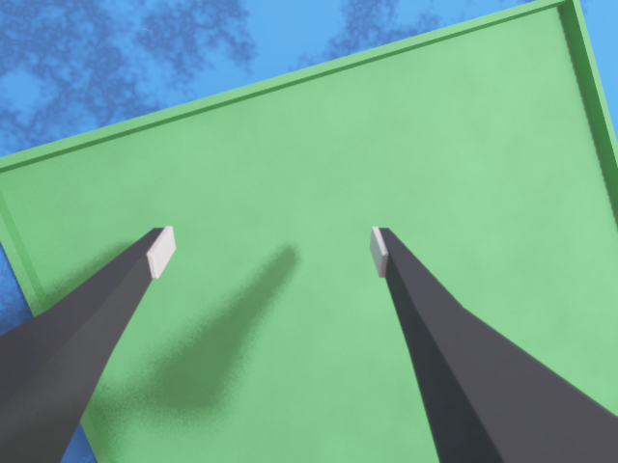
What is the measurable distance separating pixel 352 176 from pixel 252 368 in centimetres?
10.7

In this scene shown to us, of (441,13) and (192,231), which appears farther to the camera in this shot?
(441,13)

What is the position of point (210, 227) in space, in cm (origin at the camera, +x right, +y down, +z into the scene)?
(-4.6, -0.2, 18.0)

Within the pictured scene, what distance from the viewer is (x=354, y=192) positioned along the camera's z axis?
0.194 meters

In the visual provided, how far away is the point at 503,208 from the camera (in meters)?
0.211

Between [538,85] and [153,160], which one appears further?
[538,85]

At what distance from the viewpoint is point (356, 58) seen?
0.184 meters

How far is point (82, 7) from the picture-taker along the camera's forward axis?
0.557 feet

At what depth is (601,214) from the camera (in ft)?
0.736

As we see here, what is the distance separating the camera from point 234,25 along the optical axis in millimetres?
183

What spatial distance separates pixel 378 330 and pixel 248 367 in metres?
0.068

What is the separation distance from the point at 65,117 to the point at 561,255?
0.265 metres

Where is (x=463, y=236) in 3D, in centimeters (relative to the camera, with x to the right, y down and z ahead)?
(8.4, 0.3, 20.7)

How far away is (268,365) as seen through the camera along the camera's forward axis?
188 mm

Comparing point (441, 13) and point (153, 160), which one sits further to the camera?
point (441, 13)

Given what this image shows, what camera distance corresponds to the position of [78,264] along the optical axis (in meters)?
0.170

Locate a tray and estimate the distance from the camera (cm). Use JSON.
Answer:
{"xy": [291, 237], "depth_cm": 18.8}

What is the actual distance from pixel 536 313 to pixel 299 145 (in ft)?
0.534
